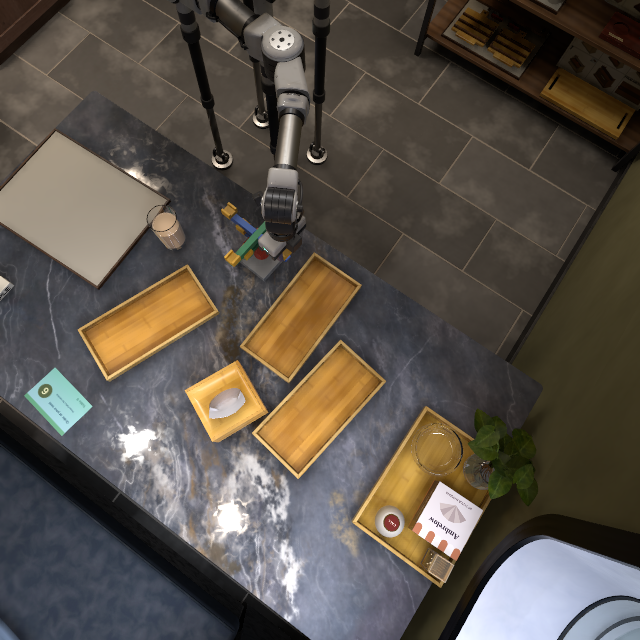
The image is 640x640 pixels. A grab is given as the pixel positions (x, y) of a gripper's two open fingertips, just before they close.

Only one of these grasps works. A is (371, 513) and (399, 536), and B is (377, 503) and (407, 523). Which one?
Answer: A

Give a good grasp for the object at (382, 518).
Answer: [[381, 538], [396, 503]]

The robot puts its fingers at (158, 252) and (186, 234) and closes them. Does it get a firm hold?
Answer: No

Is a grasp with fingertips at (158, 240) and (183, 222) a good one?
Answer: Yes

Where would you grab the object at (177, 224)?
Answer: [[155, 240], [184, 225]]

